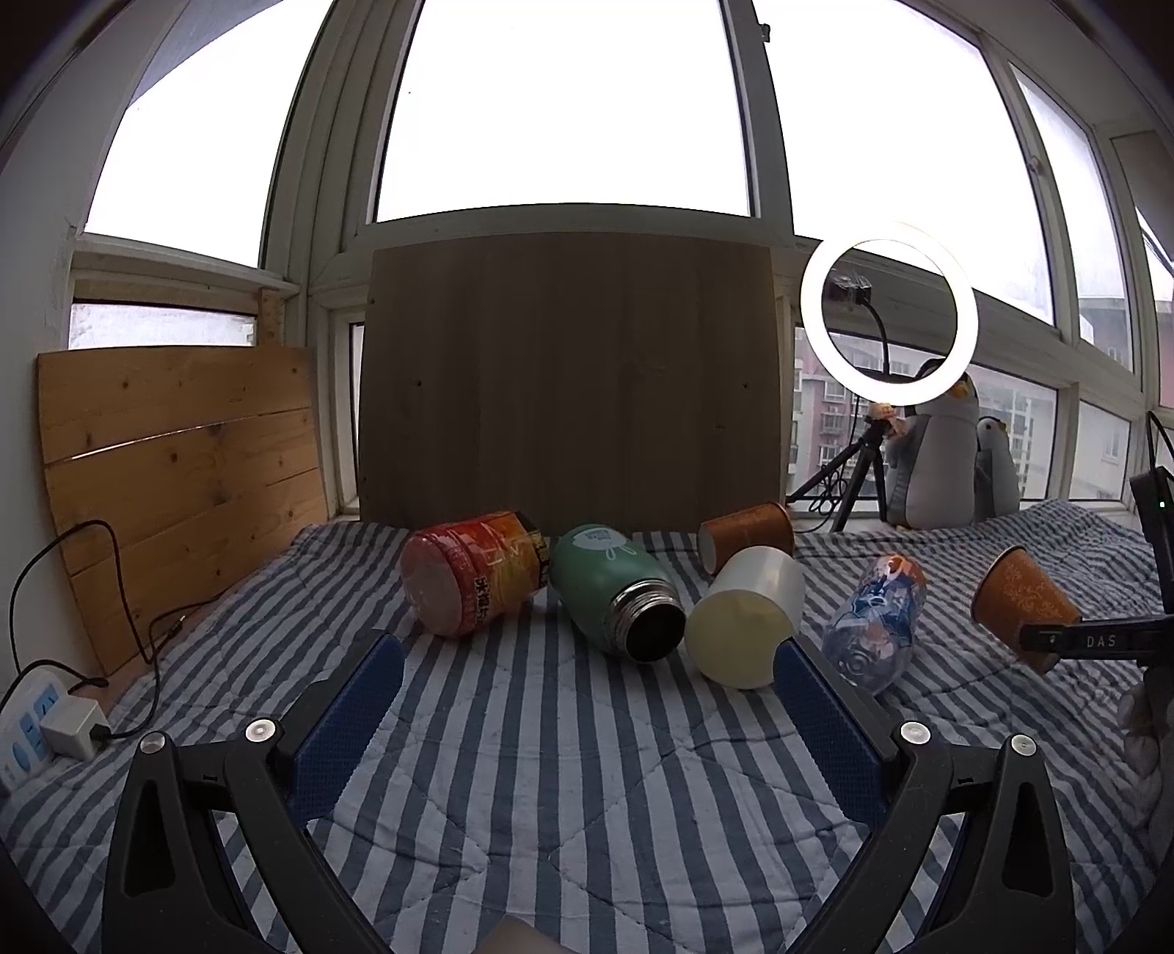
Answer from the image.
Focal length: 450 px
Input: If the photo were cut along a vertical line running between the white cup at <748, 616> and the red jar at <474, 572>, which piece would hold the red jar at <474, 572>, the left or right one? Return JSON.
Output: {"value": "left"}
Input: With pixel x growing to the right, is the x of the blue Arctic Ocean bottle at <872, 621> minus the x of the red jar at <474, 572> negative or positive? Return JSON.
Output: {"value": "positive"}
